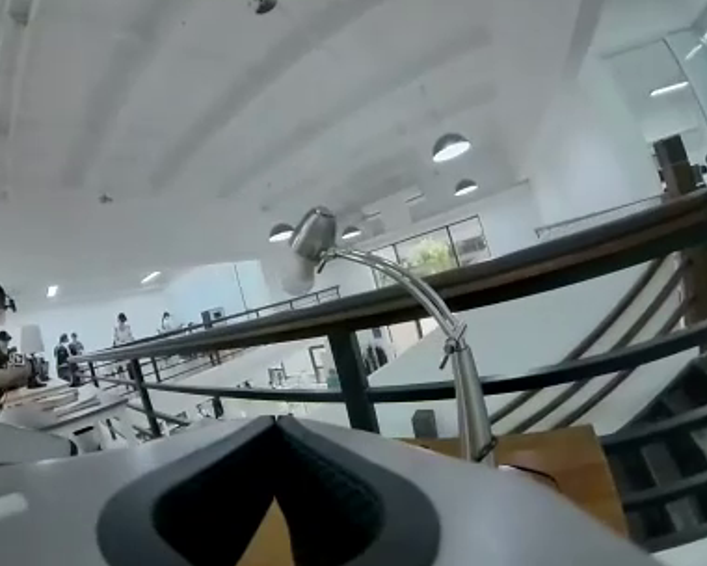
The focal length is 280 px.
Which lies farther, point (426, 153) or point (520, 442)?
point (426, 153)

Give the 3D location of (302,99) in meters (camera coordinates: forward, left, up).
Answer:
(3.605, 0.637, 2.671)

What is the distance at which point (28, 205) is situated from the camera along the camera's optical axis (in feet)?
7.91

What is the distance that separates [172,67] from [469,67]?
4081 mm

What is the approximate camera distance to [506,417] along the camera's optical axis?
73.03 inches

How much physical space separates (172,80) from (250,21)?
1118 millimetres

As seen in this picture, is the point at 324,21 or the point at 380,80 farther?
the point at 380,80

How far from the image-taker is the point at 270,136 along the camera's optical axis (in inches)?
165.30

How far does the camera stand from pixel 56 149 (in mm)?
2123

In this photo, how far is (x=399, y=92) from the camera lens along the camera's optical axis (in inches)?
156.35

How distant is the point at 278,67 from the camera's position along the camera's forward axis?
9.444 feet

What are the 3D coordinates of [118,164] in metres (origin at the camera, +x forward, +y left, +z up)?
(3.065, 3.435, 1.826)

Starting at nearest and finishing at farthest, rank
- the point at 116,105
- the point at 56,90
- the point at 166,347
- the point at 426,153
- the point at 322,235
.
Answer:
1. the point at 322,235
2. the point at 166,347
3. the point at 56,90
4. the point at 116,105
5. the point at 426,153

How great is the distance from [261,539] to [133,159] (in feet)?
15.66

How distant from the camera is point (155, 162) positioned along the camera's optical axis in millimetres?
3488

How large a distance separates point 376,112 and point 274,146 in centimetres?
184.3

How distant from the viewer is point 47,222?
2707 millimetres

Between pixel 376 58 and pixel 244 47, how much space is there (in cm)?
174.7

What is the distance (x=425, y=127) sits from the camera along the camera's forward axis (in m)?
4.96

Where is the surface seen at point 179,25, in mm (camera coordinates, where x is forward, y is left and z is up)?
(1756, 1507, 2522)

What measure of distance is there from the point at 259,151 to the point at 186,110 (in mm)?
1663

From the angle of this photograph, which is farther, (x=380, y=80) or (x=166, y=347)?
(x=380, y=80)

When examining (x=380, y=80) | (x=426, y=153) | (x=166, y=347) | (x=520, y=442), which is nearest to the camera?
(x=520, y=442)
